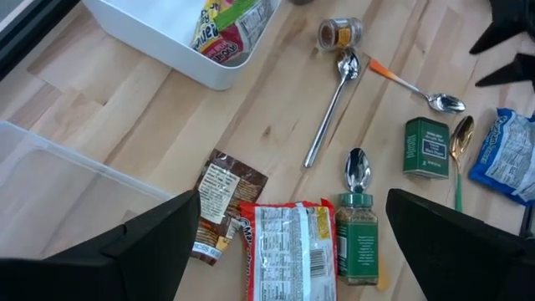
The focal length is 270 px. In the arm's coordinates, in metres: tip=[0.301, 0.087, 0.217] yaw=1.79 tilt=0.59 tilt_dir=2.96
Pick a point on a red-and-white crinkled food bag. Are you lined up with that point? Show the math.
Red-and-white crinkled food bag: pixel (288, 252)
Where the gripper would land: (231, 203)
Offset right in the image ≈ 0.063 m
Offset up in the image ≈ -0.054 m
Image right, in the arm's axes = (cos(yaw), sin(yaw)) = (cos(1.79), sin(1.79)) = (-0.217, 0.976)
Image up, in the arm's axes = (-sin(yaw), cos(yaw)) = (-0.976, -0.217)
Move = offset right * image right + offset up * image up = 0.063 * (-0.217, 0.976) + (-0.054) * (-0.976, -0.217) = (0.039, 0.073) m
New position = tip + move = (0.301, 0.087) + (0.039, 0.073) = (0.340, 0.160) m
Distance to move = sqrt(0.039^2 + 0.073^2) = 0.083 m
Lined up (within 0.02 m)? 0.083 >= 0.02, so no
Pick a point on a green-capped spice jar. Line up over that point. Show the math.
Green-capped spice jar: pixel (359, 238)
Where the gripper would land: (231, 203)
Offset right in the image ≈ 0.149 m
Offset up in the image ≈ -0.041 m
Image right, in the arm's axes = (cos(yaw), sin(yaw)) = (cos(1.79), sin(1.79)) = (-0.217, 0.976)
Image up, in the arm's axes = (-sin(yaw), cos(yaw)) = (-0.976, -0.217)
Move = offset right * image right + offset up * image up = 0.149 * (-0.217, 0.976) + (-0.041) * (-0.976, -0.217) = (0.008, 0.154) m
New position = tip + move = (0.301, 0.087) + (0.008, 0.154) = (0.309, 0.241) m
Distance to move = sqrt(0.008^2 + 0.154^2) = 0.154 m
Lined up before moving (within 0.02 m)? 0.154 >= 0.02, so no
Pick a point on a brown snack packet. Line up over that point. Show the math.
Brown snack packet: pixel (219, 201)
Where the gripper would land: (231, 203)
Offset right in the image ≈ -0.015 m
Offset up in the image ≈ 0.002 m
Image right, in the arm's axes = (cos(yaw), sin(yaw)) = (cos(1.79), sin(1.79)) = (-0.217, 0.976)
Image up, in the arm's axes = (-sin(yaw), cos(yaw)) = (-0.976, -0.217)
Move = offset right * image right + offset up * image up = -0.015 * (-0.217, 0.976) + 0.002 * (-0.976, -0.217) = (0.001, -0.015) m
New position = tip + move = (0.301, 0.087) + (0.001, -0.015) = (0.302, 0.072) m
Distance to move = sqrt(0.001^2 + (-0.015)^2) = 0.015 m
Lined up before moving (within 0.02 m)? 0.015 < 0.02, so yes
